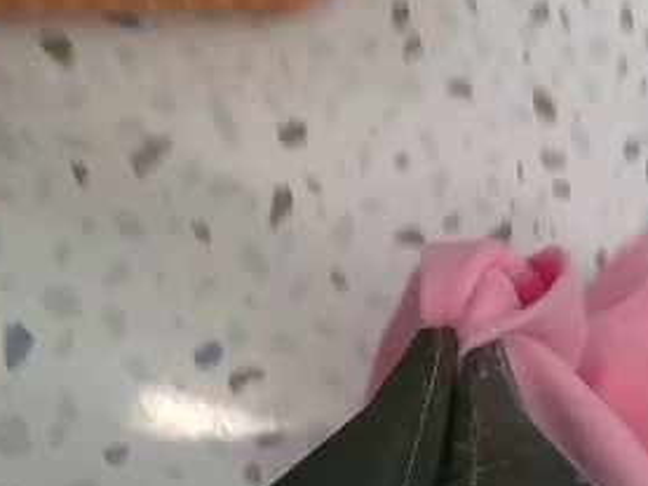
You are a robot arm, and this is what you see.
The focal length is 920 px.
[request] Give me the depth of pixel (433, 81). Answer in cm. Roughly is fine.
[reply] 57
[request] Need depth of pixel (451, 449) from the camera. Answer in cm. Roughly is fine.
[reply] 10
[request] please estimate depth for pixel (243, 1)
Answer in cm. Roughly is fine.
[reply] 51
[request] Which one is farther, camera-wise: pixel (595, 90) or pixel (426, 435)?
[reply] pixel (595, 90)
